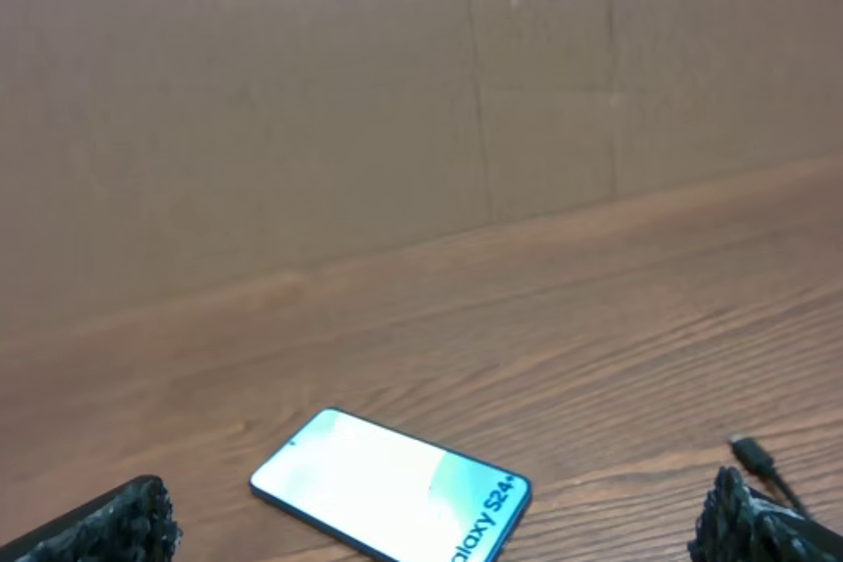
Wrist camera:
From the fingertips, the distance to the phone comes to 219 mm.
